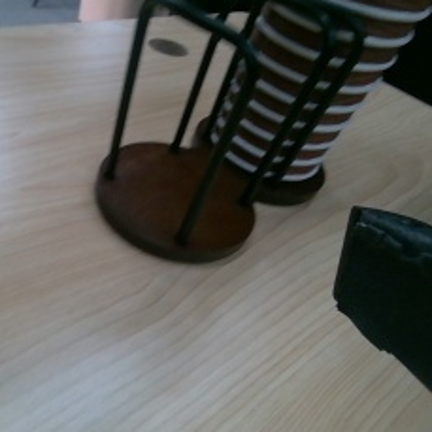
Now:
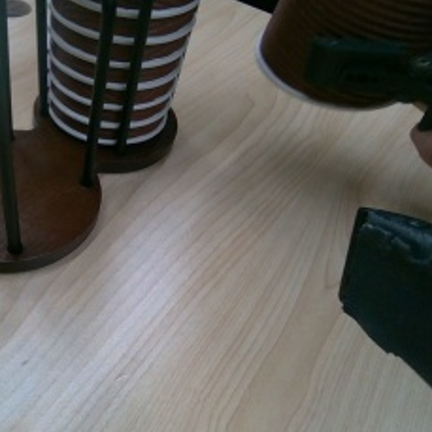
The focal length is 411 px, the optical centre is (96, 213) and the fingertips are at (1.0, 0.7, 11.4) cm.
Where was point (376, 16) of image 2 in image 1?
out of view
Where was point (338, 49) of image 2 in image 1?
out of view
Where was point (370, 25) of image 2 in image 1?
out of view
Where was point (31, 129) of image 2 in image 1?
[190, 148]
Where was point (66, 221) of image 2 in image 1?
[224, 231]
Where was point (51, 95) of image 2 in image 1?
[222, 122]
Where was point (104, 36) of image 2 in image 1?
[310, 79]
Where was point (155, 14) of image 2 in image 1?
[357, 67]
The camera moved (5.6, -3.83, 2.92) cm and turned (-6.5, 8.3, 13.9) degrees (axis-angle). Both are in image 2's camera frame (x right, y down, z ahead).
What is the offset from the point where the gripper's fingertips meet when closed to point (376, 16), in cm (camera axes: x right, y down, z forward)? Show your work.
Match in image 1: out of view, so can't triangulate
Estimated depth ~ 18.7 cm
Right of the camera ~ 12.9 cm
Down from the camera ~ -9.1 cm
Offset = (right, down, depth) - fingertips = (12.9, -9.1, 18.7) - (1.0, 0.7, 11.4) = (11.9, -9.8, 7.3) cm
Would the fingertips close on that exact spot? no
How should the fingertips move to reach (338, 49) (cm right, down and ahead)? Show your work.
Match in image 1: out of view, so can't triangulate
Estimated depth ~ 19.2 cm
Right of the camera = (x - centre x) * depth / focal length = (338 - 96) * 19.2 / 411 = 11.3 cm
Down from the camera = (y - centre y) * depth / focal length = (49 - 213) * 19.2 / 411 = -7.7 cm
Offset = (right, down, depth) - fingertips = (11.3, -7.7, 19.2) - (1.0, 0.7, 11.4) = (10.3, -8.4, 7.8) cm
Would the fingertips close on that exact spot? no
